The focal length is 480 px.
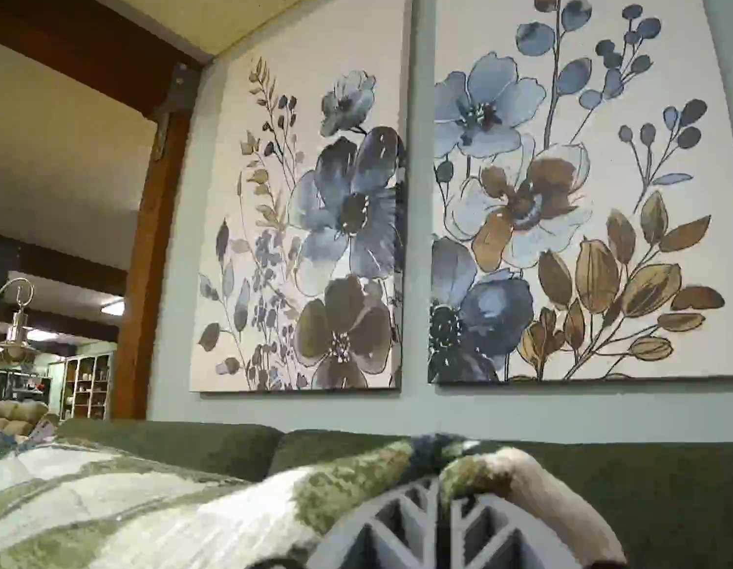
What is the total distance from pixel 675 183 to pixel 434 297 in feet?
1.692

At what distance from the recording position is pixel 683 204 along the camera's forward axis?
74.3cm

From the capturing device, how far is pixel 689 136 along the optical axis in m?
0.762

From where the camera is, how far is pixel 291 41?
1638 millimetres

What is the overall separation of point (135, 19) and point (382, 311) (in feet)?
5.450

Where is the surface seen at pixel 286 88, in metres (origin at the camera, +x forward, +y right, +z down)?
(1.567, -0.257, -0.620)

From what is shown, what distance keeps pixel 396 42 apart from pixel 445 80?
23.8 cm

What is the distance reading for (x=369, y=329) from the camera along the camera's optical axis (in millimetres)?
1123

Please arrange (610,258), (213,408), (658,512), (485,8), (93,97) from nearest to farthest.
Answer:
1. (658,512)
2. (610,258)
3. (485,8)
4. (213,408)
5. (93,97)

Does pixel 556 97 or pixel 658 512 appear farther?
pixel 556 97

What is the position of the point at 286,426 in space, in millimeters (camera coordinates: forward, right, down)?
(1249, -220, 368)

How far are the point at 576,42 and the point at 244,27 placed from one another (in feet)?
4.631

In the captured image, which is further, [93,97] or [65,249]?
[65,249]

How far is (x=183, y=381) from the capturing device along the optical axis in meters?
1.614

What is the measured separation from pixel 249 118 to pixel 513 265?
3.682ft

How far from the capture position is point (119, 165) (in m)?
2.995

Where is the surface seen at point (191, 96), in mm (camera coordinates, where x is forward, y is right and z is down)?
(2080, -739, -789)

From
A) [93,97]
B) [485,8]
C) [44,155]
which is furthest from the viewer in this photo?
[44,155]

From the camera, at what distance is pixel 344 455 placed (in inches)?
26.35

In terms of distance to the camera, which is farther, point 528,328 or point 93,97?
point 93,97

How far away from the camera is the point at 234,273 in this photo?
59.34 inches

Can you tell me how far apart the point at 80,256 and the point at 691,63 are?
507.8cm

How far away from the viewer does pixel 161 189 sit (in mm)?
1959
